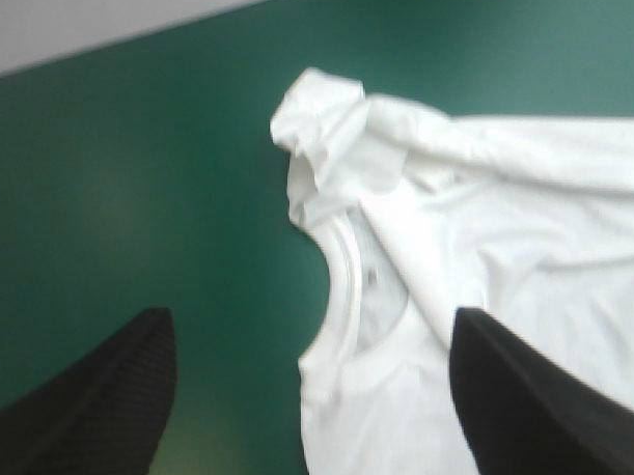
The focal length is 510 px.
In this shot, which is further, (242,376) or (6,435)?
(242,376)

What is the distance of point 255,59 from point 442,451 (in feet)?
1.182

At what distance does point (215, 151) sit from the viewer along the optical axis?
449 millimetres

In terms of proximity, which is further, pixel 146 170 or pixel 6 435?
pixel 146 170

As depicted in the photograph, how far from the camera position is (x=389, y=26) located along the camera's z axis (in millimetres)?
465

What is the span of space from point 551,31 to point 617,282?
0.222 m

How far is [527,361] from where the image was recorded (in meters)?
0.093

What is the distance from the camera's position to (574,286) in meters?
0.386

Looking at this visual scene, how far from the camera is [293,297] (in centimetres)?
40.6

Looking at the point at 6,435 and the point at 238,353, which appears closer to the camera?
the point at 6,435

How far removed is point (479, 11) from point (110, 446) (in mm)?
477

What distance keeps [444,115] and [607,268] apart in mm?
172

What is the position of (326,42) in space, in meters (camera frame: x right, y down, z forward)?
(0.009, -0.182, 0.468)

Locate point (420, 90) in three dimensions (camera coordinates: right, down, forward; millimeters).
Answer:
(91, -128, 443)

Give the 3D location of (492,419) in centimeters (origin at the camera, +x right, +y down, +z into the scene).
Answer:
(3.3, 3.4, 9.9)

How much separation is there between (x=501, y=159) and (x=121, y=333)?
37.4 centimetres

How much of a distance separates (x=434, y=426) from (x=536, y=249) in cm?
15.2

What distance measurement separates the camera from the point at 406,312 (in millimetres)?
394

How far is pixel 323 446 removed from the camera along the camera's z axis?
0.376 meters

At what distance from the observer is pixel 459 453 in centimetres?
36.7

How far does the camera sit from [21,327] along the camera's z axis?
16.83 inches
